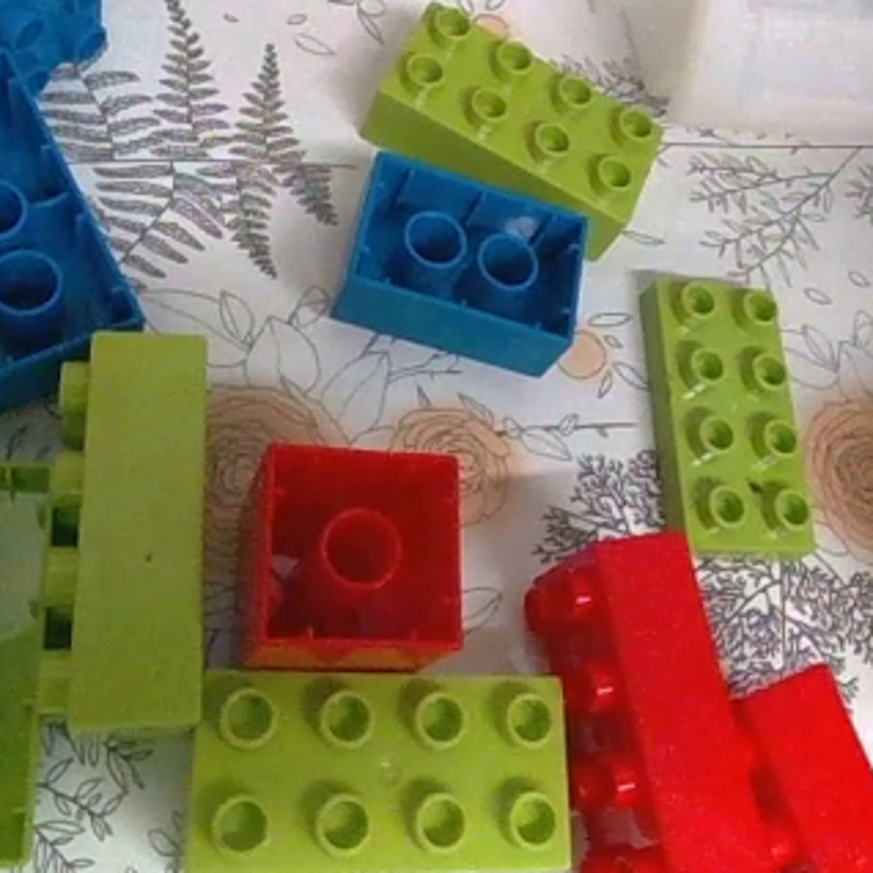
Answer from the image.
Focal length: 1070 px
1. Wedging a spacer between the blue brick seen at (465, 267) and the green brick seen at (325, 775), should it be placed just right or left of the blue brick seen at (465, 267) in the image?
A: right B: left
B: left
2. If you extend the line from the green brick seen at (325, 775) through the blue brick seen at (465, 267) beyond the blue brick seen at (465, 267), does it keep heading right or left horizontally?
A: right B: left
A: right
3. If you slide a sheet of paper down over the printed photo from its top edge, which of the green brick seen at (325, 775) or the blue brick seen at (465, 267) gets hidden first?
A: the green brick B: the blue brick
B: the blue brick
